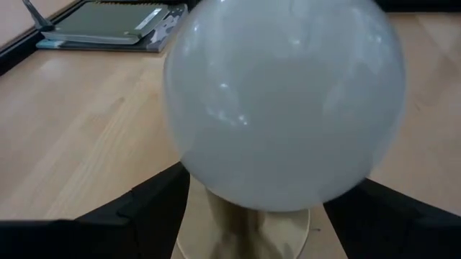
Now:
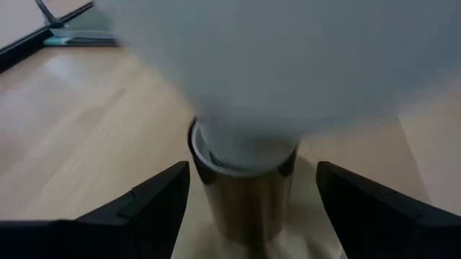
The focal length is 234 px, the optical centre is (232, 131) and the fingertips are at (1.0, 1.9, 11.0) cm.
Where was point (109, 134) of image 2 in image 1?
[115, 140]
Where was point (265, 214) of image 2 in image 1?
[251, 209]
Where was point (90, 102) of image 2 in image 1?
[92, 109]
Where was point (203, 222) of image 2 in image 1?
[204, 217]
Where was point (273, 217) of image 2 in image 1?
[258, 211]
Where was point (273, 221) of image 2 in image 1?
[258, 214]
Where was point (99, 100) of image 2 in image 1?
[100, 106]
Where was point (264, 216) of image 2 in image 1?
[249, 210]
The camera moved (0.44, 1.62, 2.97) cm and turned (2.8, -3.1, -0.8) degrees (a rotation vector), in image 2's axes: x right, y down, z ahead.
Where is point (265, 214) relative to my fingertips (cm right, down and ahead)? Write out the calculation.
In image 1: (251, 209)
Lens distortion: small
Corrected for the turn = (251, 209) rotated by (-2.8, 3.1, 0.8) degrees = (263, 223)
Parallax in y = 223 - 214 = 9 px, too small to triangulate
Depth by eye: about 10.4 cm
Right of the camera = (x - centre x) * depth / focal length = (265 - 232) * 10.4 / 234 = 1.5 cm
Down from the camera = (y - centre y) * depth / focal length = (214 - 131) * 10.4 / 234 = 3.7 cm
From the fingertips = (right, down, depth) - fingertips = (1.5, 3.7, 10.4) - (1.0, 1.9, 11.0) = (0.5, 1.8, -0.6) cm
Would closing now pinch that exact spot? maybe
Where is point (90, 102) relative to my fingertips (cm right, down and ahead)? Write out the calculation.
In image 1: (92, 109)
Lens distortion: small
Corrected for the turn = (92, 109) rotated by (-2.8, 3.1, 0.8) degrees = (109, 119)
Parallax in x = 109 - 90 = 19 px
Pixels from centre = 109 - 232 = -123 px
Depth = (focal length * move right - pixels from centre * move ahead) / parallax = (234 * 0.44 - (-123) * 2.97) / 19 = (102.96 - (-365.31)) / 19 = 468.27 / 19 = 24.6 cm
Right of the camera: about -15.1 cm
Down from the camera: about -3.1 cm
From the fingertips = (right, down, depth) - fingertips = (-15.1, -3.1, 24.6) - (1.0, 1.9, 11.0) = (-16.1, -5.0, 13.6) cm
Would closing now pinch that exact spot? no
